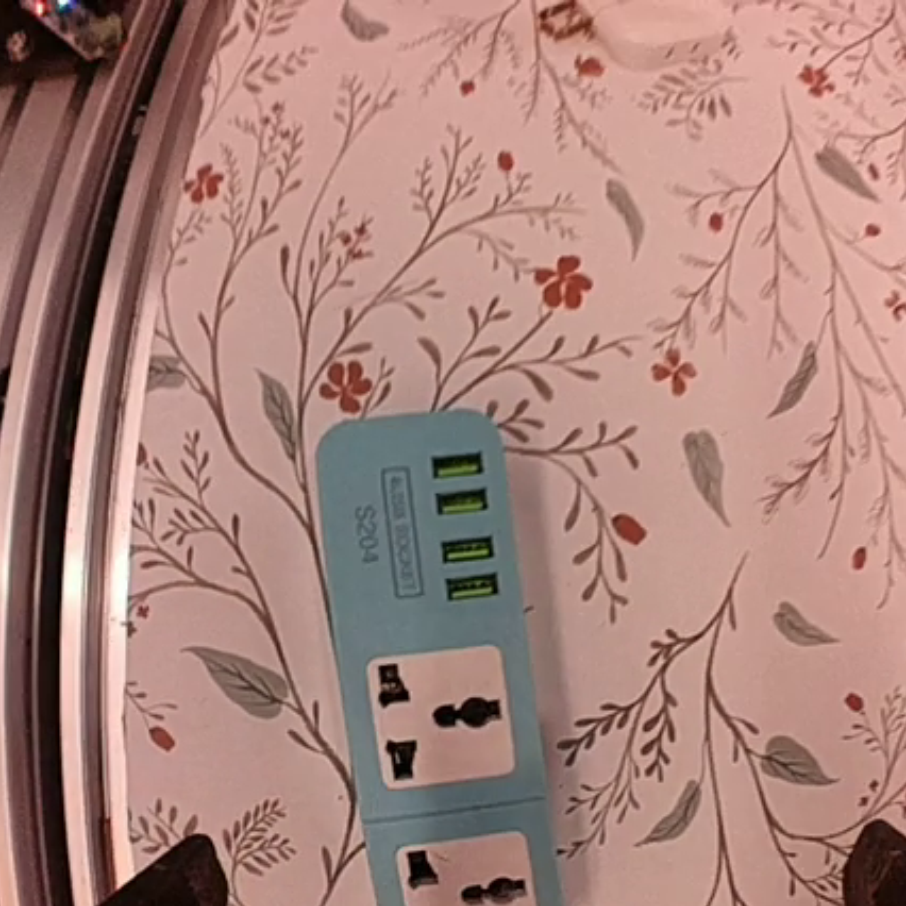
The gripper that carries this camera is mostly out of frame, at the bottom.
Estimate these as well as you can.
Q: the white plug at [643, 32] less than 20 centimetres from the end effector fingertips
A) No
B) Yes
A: A
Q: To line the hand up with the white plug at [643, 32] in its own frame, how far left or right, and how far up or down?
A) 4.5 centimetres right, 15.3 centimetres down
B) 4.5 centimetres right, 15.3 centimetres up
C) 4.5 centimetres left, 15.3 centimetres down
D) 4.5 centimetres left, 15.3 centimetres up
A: B
